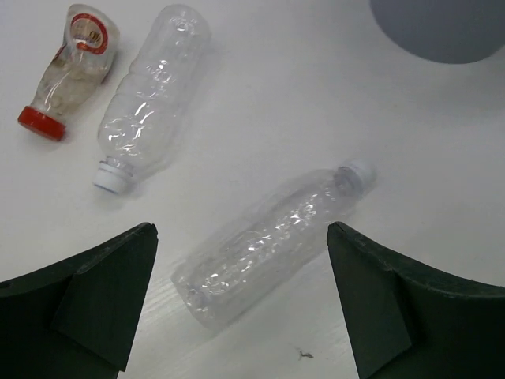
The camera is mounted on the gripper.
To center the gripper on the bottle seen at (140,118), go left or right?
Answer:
left
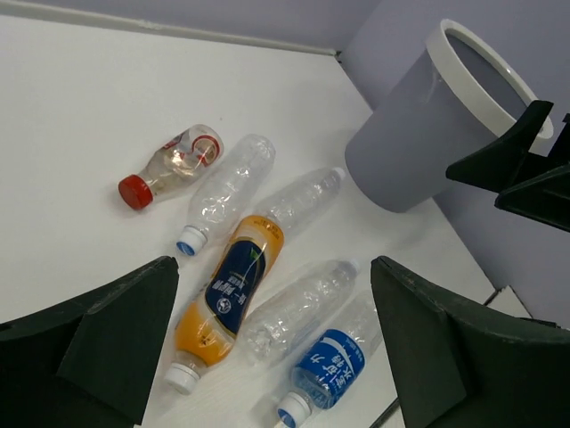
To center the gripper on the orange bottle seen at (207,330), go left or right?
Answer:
left
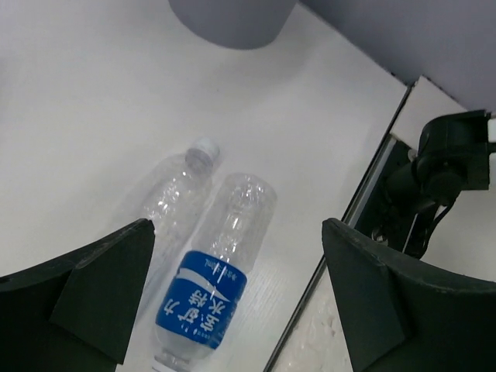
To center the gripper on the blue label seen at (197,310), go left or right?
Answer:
left
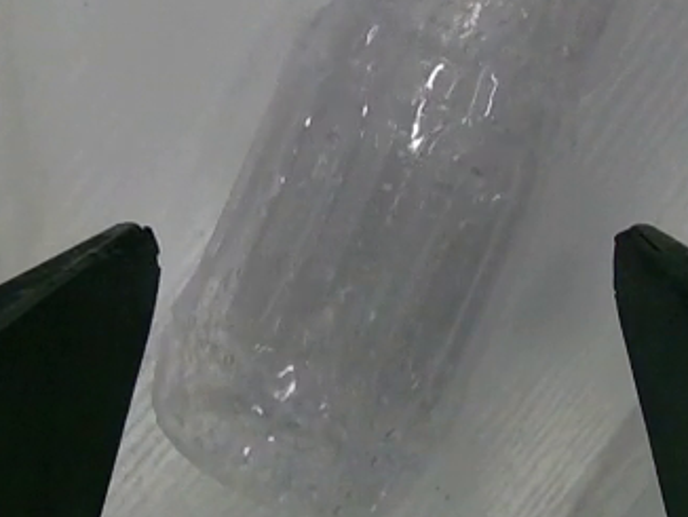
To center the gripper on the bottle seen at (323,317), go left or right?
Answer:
left
